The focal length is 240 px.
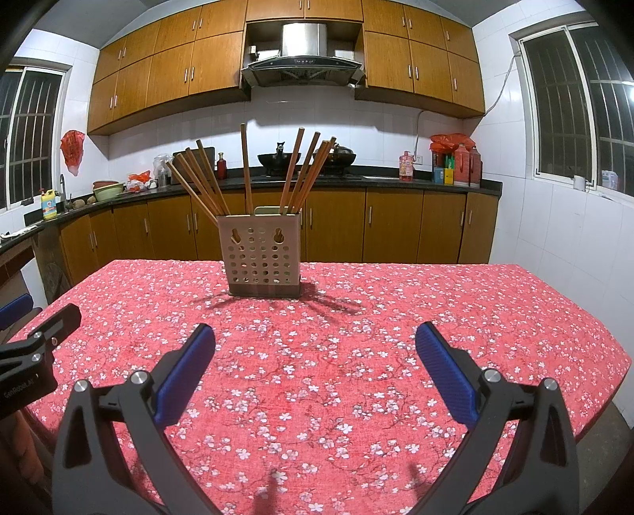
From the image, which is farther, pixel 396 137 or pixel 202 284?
pixel 396 137

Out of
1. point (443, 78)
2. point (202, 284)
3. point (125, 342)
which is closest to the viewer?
point (125, 342)

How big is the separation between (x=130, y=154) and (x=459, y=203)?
2.980 meters

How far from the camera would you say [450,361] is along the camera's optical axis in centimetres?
7.7

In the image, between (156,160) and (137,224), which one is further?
(156,160)

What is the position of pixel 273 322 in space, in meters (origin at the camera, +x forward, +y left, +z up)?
(0.341, 0.062, -0.093)

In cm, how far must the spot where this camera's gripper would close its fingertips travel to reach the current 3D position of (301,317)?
23.2

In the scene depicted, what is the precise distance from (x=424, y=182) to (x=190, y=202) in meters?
1.641

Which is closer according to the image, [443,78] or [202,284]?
[202,284]

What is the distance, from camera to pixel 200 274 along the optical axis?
486 millimetres

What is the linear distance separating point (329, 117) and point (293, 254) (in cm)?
185.1

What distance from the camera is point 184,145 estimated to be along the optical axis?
1786 millimetres

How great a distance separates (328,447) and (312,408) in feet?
0.157

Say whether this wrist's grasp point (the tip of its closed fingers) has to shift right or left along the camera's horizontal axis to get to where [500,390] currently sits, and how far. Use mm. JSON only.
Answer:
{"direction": "right", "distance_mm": 60}

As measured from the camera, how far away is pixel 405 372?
244mm

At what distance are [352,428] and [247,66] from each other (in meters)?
1.900

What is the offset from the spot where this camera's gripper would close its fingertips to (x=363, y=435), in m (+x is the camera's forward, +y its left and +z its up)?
(0.045, -0.041, -0.123)

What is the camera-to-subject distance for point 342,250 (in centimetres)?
161.2

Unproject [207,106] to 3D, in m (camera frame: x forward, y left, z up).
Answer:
(1.669, 0.948, 1.323)

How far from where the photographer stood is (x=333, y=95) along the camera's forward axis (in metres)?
1.736

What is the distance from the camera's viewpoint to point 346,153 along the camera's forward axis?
5.180ft

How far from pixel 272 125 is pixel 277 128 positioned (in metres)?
0.061

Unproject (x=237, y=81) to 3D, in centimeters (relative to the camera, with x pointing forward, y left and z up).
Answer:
(133.0, 56.2, 126.4)

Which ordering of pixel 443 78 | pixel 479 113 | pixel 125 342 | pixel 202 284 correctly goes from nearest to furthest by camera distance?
pixel 125 342, pixel 202 284, pixel 443 78, pixel 479 113

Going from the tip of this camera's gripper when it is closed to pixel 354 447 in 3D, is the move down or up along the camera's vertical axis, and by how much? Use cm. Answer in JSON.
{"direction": "down", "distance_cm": 12.7}

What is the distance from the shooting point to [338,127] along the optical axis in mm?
1836

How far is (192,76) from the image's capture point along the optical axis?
126.8 centimetres
